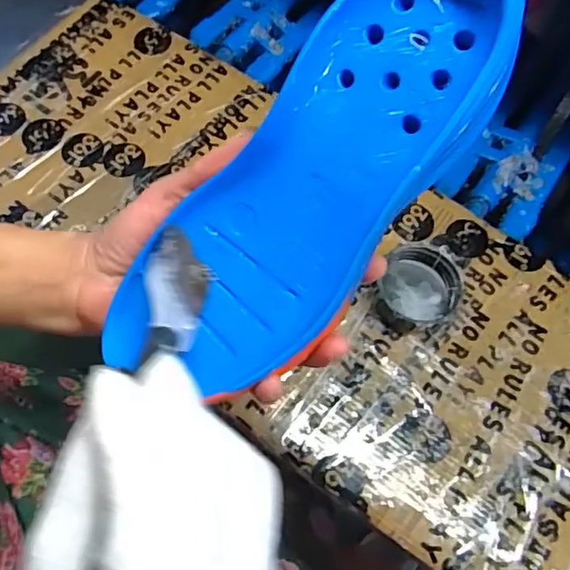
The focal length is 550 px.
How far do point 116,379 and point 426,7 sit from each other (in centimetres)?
19.4

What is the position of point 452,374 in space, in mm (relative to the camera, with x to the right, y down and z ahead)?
(119, 64, 396)

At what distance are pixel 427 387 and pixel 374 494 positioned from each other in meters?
0.084

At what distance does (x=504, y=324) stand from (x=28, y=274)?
12.86 inches

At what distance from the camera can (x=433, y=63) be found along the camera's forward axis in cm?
23.2

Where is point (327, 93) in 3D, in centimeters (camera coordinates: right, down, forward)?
(1.9, -8.4, 24.4)

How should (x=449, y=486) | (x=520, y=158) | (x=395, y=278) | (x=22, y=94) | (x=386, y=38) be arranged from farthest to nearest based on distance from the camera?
(x=520, y=158) → (x=22, y=94) → (x=395, y=278) → (x=449, y=486) → (x=386, y=38)

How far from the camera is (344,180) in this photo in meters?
0.246

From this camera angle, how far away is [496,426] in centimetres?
38.2

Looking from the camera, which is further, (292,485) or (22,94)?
(292,485)

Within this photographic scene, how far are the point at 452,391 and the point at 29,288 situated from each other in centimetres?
28.4

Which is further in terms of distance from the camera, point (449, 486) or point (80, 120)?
point (80, 120)

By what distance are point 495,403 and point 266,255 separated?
22.3 cm

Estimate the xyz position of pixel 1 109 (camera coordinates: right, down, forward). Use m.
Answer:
(-0.238, -0.147, 0.456)

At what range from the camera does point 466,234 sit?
440 mm

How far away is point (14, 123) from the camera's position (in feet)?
1.487

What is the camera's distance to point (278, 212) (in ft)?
0.845

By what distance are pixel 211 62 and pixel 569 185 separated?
516 millimetres

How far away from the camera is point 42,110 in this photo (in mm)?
460

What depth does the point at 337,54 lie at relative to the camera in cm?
24.2

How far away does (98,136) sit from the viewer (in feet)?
1.485

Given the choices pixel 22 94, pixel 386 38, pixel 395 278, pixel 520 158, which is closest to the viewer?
pixel 386 38

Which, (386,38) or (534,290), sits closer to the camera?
(386,38)
